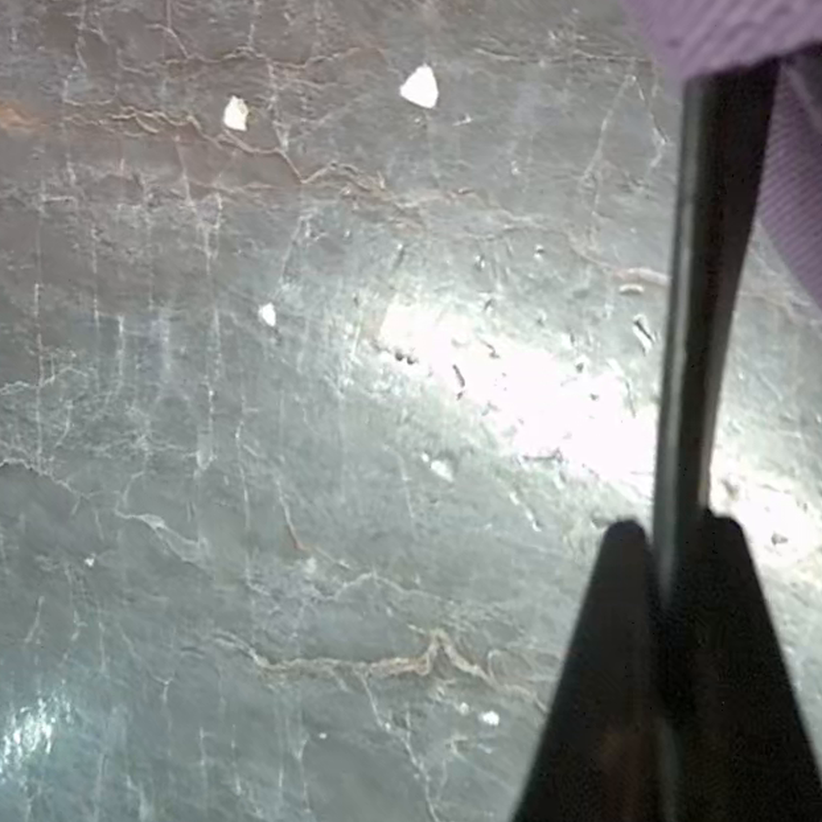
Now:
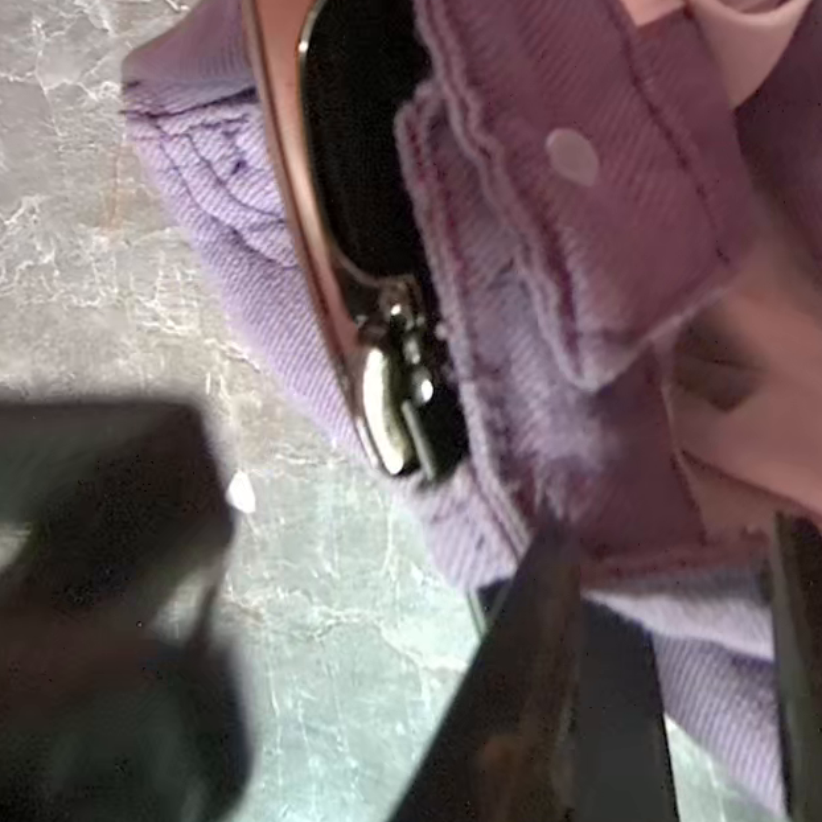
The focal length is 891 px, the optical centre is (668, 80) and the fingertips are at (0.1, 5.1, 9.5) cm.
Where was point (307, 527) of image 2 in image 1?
[498, 128]
